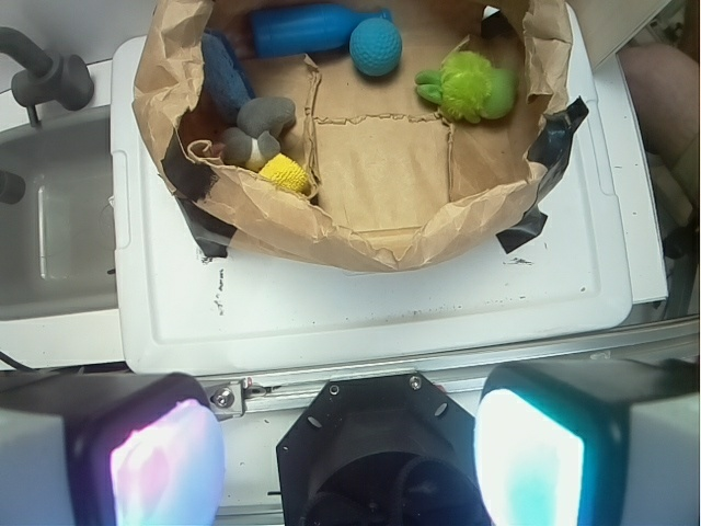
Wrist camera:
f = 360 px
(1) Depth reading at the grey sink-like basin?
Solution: 35 cm
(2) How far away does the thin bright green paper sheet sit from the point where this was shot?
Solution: no thin bright green paper sheet visible
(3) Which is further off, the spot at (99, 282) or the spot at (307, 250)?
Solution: the spot at (99, 282)
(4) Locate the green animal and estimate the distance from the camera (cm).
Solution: (469, 88), 25 cm
